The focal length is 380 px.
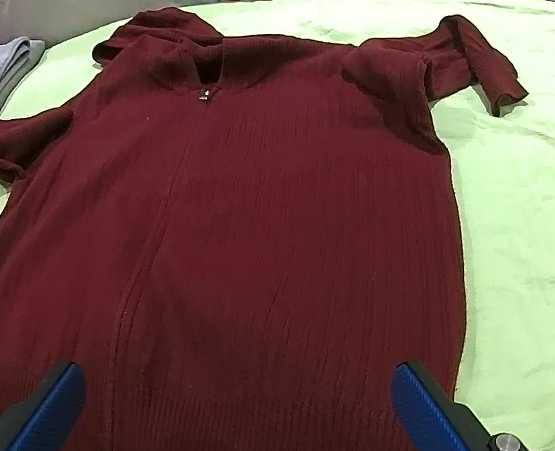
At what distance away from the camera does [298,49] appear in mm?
432

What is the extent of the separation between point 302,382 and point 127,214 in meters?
0.20

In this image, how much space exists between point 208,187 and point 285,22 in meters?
0.36

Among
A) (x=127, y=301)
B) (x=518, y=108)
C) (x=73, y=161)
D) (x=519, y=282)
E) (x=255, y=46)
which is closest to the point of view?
(x=519, y=282)

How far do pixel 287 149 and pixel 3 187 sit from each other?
36.7 centimetres

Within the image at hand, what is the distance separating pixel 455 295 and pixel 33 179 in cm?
43.1

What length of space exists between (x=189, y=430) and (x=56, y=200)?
27.1cm

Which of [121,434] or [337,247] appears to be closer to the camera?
[121,434]

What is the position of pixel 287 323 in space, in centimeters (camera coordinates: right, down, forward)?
(0.6, 5.7, 21.3)

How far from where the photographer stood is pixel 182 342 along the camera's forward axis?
0.714ft

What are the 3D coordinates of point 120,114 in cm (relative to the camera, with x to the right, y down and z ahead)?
(-18.8, -14.0, 41.7)

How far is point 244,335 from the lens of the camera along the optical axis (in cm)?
21.3

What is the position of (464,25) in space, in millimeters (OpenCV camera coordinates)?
(238, -252, 378)

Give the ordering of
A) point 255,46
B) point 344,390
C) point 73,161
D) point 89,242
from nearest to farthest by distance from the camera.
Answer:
point 344,390 → point 89,242 → point 73,161 → point 255,46

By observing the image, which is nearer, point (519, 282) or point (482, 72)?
point (519, 282)

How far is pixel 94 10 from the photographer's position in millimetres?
581

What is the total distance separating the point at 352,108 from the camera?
34.5 centimetres

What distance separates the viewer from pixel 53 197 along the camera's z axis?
1.126ft

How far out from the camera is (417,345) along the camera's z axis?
0.19 m

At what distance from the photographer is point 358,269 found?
0.23 metres

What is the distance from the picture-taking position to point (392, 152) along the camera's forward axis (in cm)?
29.6

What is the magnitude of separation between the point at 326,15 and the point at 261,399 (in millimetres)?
527
